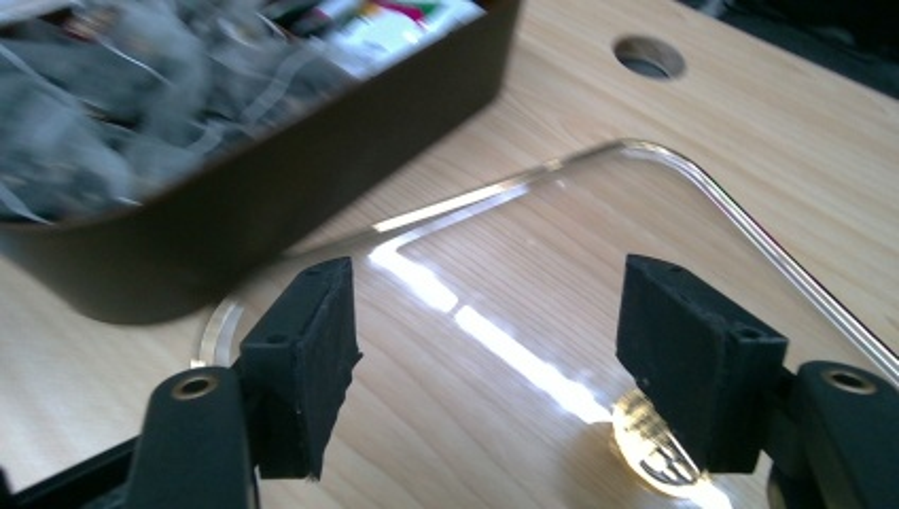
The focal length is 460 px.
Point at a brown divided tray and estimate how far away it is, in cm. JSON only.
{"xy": [138, 264], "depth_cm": 14.2}
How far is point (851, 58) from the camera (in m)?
1.578
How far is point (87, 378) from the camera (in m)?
0.160
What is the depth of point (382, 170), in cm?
21.4
